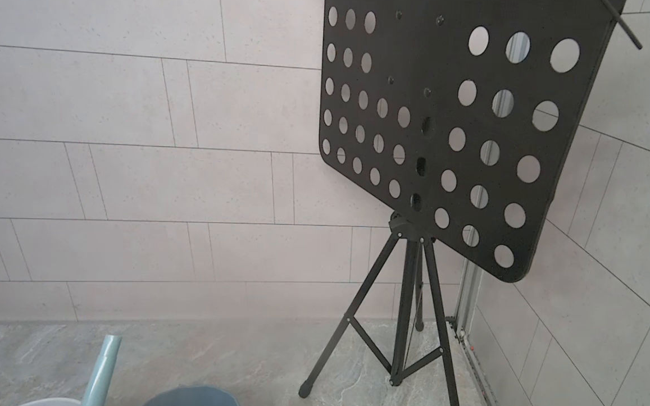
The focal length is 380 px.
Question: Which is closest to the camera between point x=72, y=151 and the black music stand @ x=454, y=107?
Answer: The nearer one is the black music stand @ x=454, y=107.

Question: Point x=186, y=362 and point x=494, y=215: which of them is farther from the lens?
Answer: I'd go with point x=186, y=362.

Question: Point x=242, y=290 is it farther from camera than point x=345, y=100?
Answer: yes

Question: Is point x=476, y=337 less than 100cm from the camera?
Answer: yes

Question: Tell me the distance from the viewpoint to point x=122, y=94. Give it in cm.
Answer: The camera is 66.0cm from point x=122, y=94.

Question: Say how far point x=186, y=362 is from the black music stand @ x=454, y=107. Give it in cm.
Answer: Somewhere around 59.7cm.

